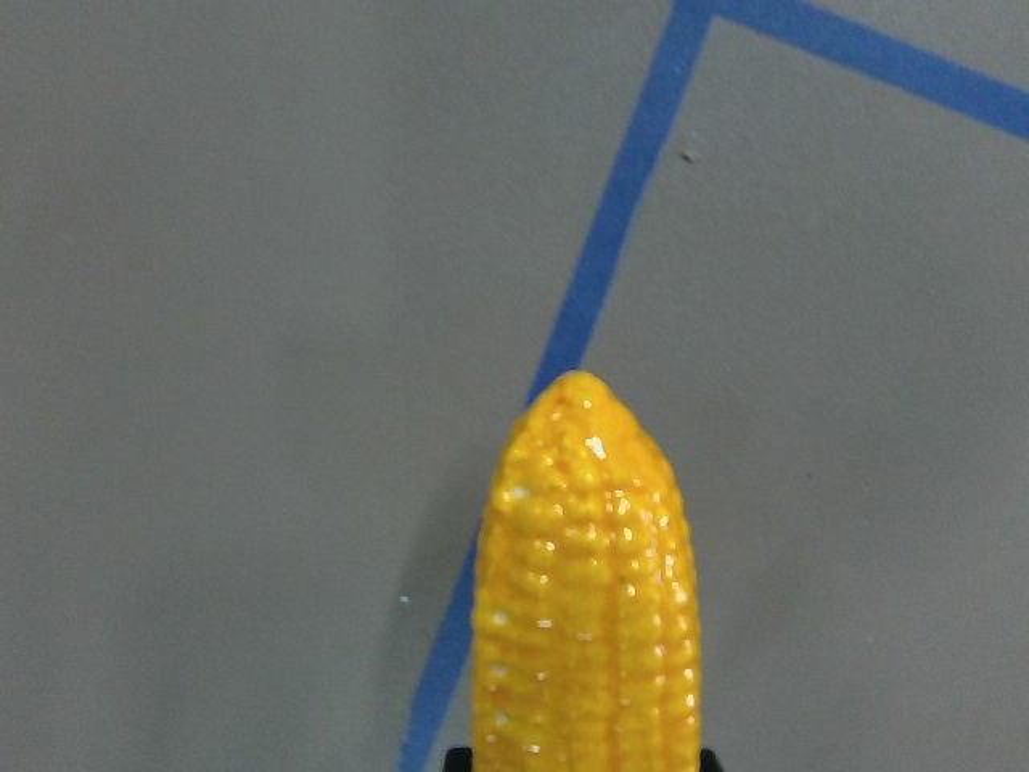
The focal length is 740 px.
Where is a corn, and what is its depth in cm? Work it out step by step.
Location: (584, 620)
Edges: (476, 571), (693, 571)
Apparent size = 693 - 476 = 217 px
True size: about 3.9 cm
Distance from the camera = focal length * true size / apparent size = 740 * 3.9 / 217 = 13.3 cm
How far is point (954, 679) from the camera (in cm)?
20.0
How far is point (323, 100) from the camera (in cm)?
19.0
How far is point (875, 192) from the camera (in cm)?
18.5
